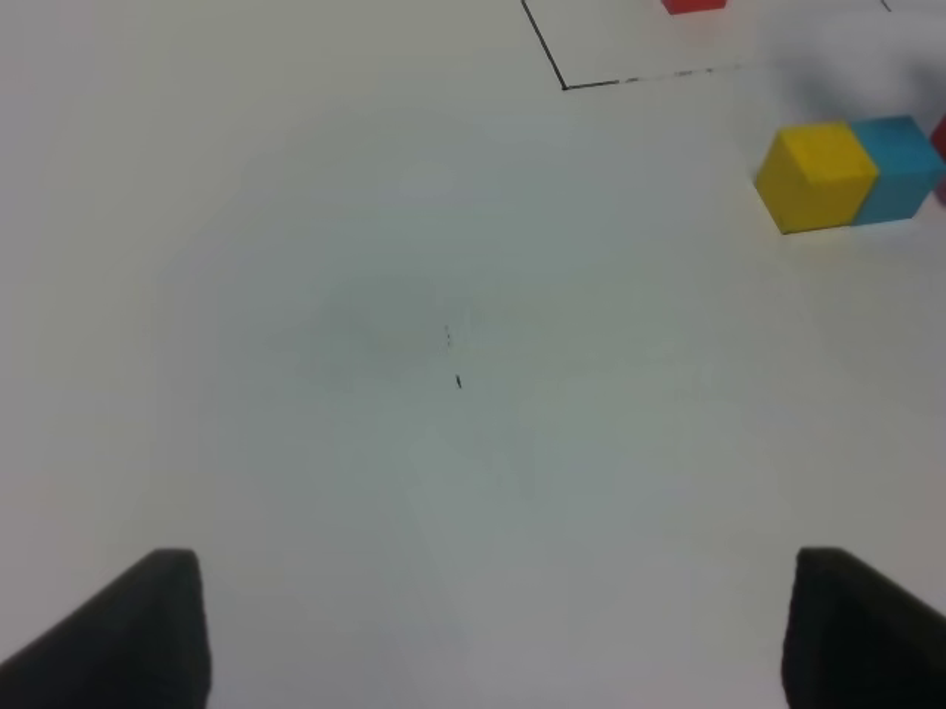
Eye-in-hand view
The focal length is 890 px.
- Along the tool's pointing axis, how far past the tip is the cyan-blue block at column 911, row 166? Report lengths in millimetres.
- Depth-wise, along the approach, the cyan-blue block at column 911, row 166 lies in front of the fingers by 350 mm.
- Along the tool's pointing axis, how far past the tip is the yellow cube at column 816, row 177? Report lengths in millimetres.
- Depth-wise, along the approach, the yellow cube at column 816, row 177 lies in front of the fingers by 340 mm.
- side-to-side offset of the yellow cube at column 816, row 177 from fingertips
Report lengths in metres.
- The left-right offset of the yellow cube at column 816, row 177 with respect to the end effector is 0.16 m to the right.
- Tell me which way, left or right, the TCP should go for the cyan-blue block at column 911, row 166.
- The side of the gripper that the cyan-blue block at column 911, row 166 is on is the right.
